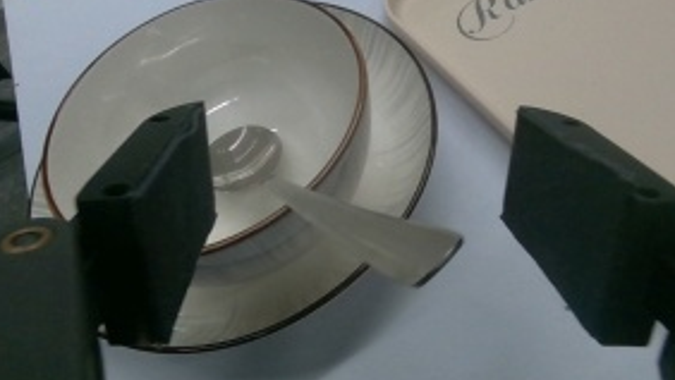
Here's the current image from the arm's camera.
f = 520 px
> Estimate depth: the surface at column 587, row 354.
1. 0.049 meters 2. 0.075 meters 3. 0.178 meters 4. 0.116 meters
3
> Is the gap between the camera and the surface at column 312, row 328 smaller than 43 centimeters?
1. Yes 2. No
1
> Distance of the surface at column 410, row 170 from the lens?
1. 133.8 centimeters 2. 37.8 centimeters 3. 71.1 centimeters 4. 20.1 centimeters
4
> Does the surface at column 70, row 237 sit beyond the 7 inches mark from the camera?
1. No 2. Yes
1
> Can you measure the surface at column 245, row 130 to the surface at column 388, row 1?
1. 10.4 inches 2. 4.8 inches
2
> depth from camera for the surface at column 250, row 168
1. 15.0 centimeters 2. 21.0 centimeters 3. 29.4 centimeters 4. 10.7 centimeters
2
